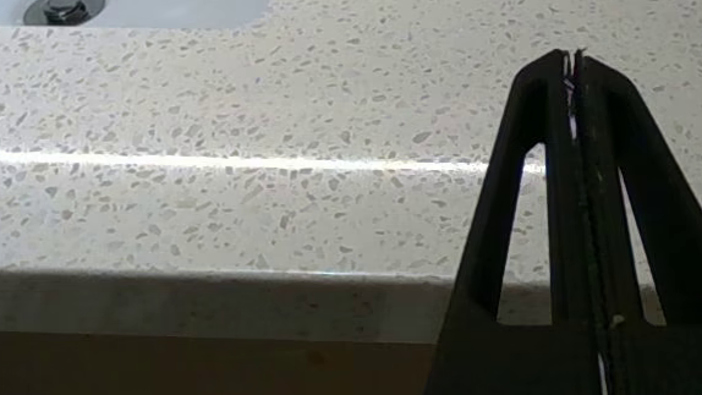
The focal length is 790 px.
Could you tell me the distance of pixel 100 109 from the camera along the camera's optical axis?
31.2 centimetres

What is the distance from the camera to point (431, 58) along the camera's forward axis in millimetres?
303

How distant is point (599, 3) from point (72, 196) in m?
0.208

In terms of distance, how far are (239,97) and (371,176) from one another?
0.229 feet

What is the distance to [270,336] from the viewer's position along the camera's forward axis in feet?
0.891

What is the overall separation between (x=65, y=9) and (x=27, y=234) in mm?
409

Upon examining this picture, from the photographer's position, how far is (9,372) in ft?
1.131

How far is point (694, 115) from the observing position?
0.841 feet

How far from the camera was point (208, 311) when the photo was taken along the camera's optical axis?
26.5 cm

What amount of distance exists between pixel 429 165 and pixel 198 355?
0.112 metres

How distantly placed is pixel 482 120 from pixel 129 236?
11.9 cm

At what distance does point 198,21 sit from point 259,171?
355mm

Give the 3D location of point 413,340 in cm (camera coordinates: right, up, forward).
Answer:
(2.1, -4.5, 25.8)

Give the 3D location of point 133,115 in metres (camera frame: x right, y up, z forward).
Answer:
(-0.077, 0.031, 0.306)

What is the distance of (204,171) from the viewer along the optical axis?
28.0 cm

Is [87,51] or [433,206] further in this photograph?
[87,51]

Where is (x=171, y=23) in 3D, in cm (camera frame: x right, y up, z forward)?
(-12.7, 12.8, 60.1)

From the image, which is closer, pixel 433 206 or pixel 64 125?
pixel 433 206

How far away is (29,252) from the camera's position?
26.8 centimetres

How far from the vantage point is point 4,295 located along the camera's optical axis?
277 mm
